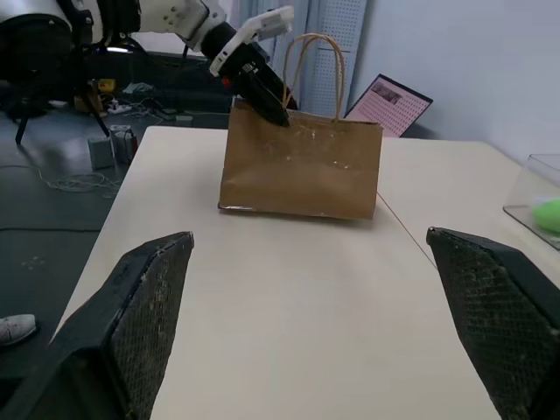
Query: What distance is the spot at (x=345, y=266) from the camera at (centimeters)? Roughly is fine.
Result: 38 cm
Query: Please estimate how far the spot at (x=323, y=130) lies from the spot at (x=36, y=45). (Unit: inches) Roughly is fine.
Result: 12 in
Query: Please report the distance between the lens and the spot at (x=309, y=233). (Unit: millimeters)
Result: 430 mm
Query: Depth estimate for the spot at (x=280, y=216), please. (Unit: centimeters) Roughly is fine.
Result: 45 cm
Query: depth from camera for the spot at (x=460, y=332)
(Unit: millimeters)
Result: 85 mm
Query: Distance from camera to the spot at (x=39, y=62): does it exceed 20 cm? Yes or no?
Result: yes
